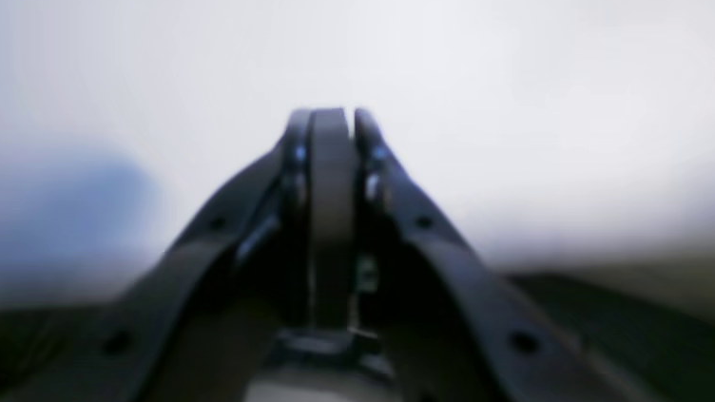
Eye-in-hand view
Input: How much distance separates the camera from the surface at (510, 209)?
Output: about 7.4 inches
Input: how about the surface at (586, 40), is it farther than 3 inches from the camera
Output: yes
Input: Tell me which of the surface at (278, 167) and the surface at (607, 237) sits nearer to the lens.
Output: the surface at (278, 167)
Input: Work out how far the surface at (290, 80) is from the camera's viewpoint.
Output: about 7.3 inches
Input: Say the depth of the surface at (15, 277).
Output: about 7.4 inches
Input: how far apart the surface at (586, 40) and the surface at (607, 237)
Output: about 2.8 inches
